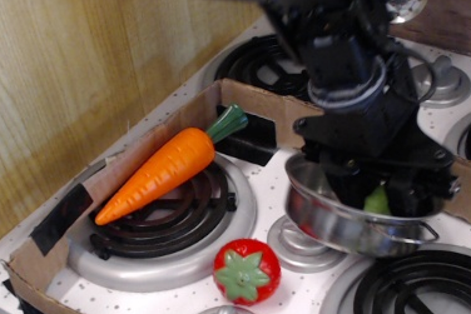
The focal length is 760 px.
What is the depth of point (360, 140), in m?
0.402
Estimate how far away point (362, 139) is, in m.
0.400
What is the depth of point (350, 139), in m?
0.407
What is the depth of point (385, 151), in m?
0.408
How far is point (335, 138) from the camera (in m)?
0.415
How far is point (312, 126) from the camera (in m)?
0.440
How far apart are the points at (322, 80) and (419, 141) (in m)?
0.066
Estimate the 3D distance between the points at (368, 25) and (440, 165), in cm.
8.4
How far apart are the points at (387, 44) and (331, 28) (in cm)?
4.7
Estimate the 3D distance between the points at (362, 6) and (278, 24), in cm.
4.1
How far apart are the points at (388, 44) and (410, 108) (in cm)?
3.9
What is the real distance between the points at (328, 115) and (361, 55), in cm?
4.6
